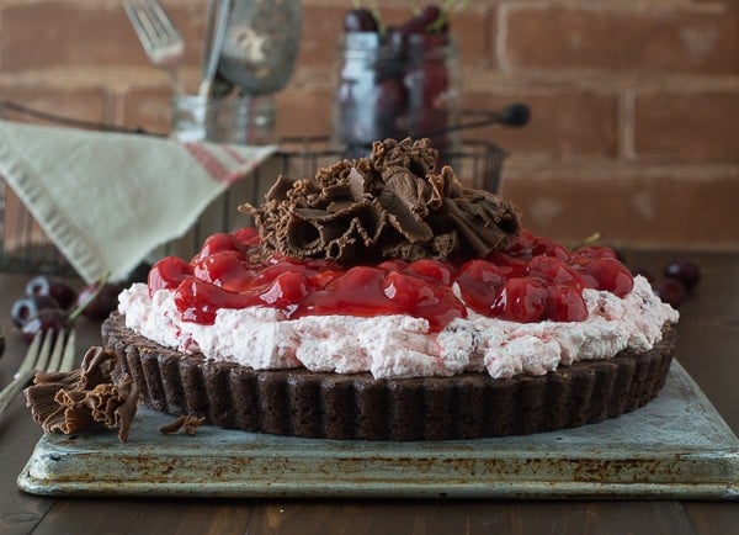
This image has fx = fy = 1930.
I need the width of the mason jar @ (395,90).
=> The mason jar @ (395,90): about 8.3 cm.
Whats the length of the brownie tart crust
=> Around 22.6 cm long.
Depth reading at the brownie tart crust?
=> The brownie tart crust sits about 80.8 cm away.
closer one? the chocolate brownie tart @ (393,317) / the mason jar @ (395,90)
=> The chocolate brownie tart sits closer.
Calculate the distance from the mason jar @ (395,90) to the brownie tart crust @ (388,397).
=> Estimated: 45.2 cm.
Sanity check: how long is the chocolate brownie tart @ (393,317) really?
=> 24.4 cm end to end.
